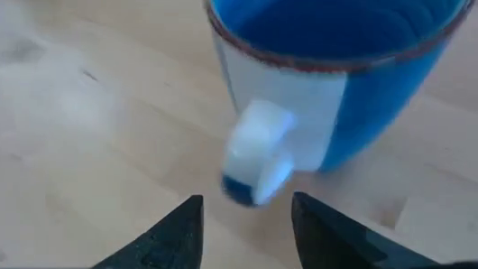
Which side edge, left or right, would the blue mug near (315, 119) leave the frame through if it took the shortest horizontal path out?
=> Right.
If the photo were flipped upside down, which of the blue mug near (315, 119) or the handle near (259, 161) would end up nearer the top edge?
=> The handle.
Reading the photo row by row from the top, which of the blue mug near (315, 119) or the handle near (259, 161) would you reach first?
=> The blue mug.
